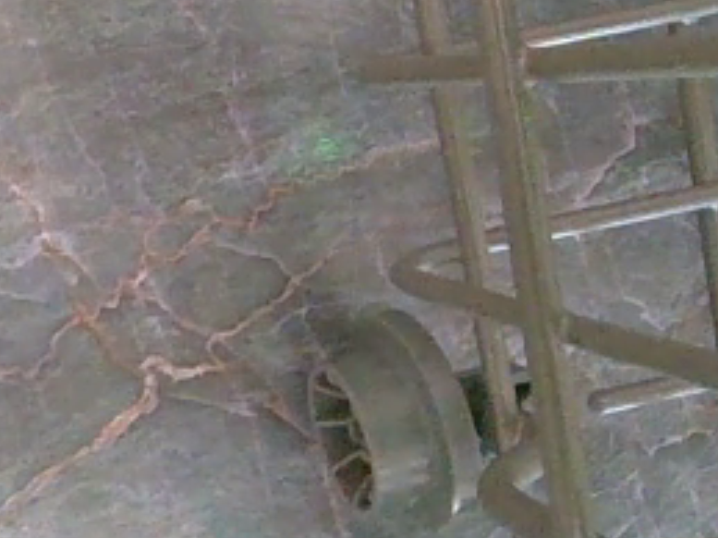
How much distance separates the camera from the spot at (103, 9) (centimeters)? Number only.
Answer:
17.4
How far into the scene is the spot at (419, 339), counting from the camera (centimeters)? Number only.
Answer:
17.9
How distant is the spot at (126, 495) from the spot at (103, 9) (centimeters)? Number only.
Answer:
8.2
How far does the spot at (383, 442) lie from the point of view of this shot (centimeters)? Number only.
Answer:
17.1
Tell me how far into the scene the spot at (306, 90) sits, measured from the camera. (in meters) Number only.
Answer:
0.191
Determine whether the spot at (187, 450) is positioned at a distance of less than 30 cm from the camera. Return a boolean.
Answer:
true
